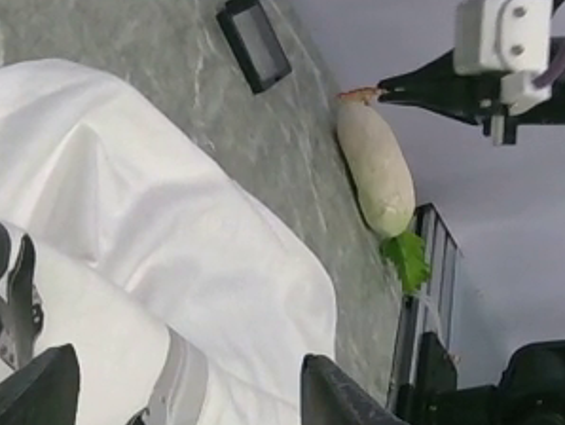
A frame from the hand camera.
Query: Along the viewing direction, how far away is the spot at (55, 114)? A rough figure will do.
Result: 38 cm
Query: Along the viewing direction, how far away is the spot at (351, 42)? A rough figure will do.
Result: 80 cm
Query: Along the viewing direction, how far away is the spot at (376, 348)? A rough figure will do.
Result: 66 cm
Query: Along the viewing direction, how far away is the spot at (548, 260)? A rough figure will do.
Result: 93 cm
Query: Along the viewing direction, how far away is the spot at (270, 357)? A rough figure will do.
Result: 50 cm
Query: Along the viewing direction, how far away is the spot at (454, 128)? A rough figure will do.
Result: 84 cm
